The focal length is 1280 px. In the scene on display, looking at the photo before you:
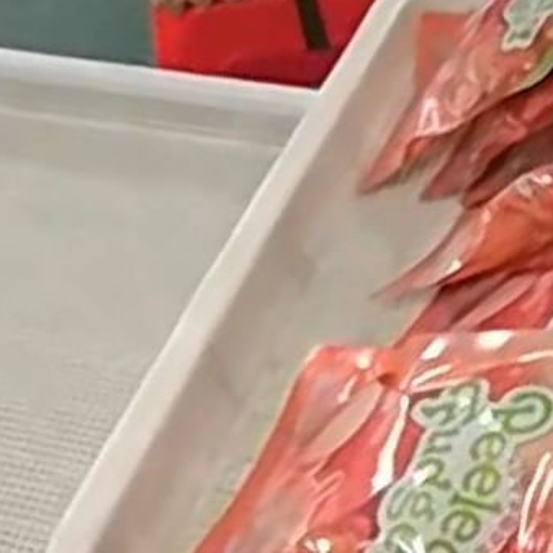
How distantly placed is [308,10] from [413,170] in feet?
1.982

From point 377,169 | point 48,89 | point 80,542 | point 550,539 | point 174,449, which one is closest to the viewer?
point 550,539

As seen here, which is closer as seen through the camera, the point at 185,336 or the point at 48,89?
the point at 185,336

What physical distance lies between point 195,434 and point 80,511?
0.252ft

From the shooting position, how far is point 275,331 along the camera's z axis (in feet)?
2.117

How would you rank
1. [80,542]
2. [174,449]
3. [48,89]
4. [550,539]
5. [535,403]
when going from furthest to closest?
1. [48,89]
2. [174,449]
3. [80,542]
4. [535,403]
5. [550,539]

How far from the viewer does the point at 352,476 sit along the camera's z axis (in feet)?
1.657

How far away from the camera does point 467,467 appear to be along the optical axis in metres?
0.463

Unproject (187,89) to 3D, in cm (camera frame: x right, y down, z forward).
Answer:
(-7.2, -15.2, 104.2)

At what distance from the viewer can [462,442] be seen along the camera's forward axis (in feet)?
1.548

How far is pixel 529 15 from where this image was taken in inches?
25.54

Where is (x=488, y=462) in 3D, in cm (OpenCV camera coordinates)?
(7.6, 6.7, 45.9)

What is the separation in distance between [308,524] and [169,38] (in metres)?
0.900

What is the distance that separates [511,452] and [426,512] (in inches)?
1.47

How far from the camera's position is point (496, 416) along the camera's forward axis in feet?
1.551

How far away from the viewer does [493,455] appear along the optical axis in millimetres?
460

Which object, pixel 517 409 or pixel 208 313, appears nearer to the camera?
pixel 517 409

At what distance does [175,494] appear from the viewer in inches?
22.68

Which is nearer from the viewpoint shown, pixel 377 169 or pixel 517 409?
pixel 517 409

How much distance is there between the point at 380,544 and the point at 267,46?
2.986 ft

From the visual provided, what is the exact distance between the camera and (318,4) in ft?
4.234

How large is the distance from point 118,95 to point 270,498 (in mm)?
560

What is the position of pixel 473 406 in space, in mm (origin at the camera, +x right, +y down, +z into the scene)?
(74, 49, 483)
